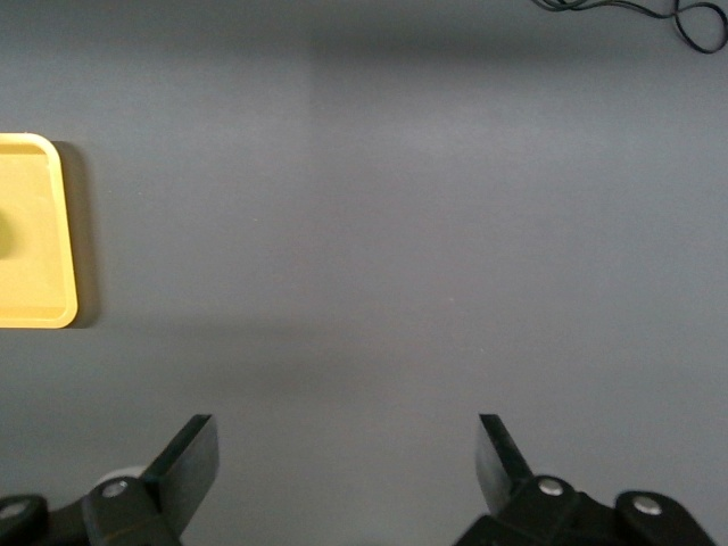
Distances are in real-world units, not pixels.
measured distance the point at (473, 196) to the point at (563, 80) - 18.4 cm
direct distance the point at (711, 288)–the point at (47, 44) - 95.6 cm
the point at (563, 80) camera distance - 56.2 cm
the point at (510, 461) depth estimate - 11.7 cm
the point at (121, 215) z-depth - 61.4 cm
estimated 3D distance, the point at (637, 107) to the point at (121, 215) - 71.0 cm
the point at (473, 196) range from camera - 59.2 cm
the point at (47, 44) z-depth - 57.5 cm
